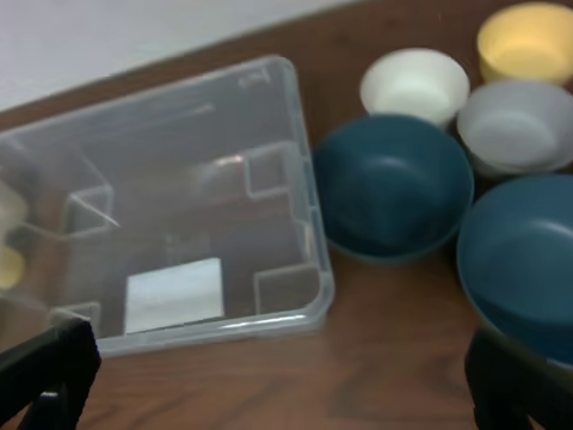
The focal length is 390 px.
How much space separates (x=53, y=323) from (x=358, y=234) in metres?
0.39

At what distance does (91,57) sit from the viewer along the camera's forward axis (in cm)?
61.6

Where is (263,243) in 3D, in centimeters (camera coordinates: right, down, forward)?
(-2.8, 3.3, 45.9)

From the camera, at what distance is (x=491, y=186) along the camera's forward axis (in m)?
0.43

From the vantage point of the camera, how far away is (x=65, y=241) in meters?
0.52

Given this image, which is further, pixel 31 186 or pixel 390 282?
pixel 31 186

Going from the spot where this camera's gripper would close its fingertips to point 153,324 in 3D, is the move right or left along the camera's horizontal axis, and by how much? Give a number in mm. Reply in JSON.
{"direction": "left", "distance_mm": 151}

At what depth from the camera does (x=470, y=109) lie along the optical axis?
45.3 centimetres

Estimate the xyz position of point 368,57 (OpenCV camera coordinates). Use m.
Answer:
(0.116, -0.223, 0.551)

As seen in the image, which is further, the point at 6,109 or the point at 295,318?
the point at 6,109

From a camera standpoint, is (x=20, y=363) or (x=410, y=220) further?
(x=410, y=220)

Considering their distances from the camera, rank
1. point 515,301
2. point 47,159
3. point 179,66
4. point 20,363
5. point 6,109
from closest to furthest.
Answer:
1. point 20,363
2. point 515,301
3. point 47,159
4. point 179,66
5. point 6,109

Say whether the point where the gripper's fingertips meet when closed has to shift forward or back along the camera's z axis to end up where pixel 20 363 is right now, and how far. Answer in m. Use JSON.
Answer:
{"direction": "back", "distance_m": 0.026}

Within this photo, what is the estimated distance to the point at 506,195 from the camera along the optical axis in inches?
14.88

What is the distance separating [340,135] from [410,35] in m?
0.23

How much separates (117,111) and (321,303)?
0.32 meters

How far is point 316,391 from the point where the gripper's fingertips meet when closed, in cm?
31.8

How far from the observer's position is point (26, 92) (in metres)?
0.66

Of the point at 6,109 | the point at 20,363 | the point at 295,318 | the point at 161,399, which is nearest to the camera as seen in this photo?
the point at 20,363

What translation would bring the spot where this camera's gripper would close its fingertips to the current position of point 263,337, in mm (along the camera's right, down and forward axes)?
(-22, 96, 318)

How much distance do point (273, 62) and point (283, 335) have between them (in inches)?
11.21

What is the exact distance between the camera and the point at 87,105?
0.64 metres

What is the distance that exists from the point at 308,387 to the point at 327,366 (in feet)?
0.09

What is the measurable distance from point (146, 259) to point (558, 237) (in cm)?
45.8

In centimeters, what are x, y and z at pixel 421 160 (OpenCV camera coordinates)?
(15.3, -6.1, 44.2)

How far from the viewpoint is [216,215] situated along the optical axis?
1.605ft

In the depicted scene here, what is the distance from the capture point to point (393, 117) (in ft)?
1.40
